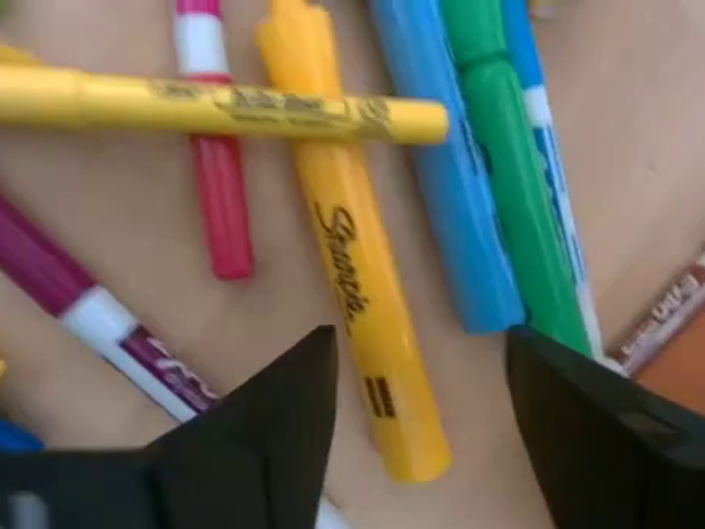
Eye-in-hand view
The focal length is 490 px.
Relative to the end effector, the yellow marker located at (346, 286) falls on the left.
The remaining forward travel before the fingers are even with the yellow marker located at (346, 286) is 15mm.
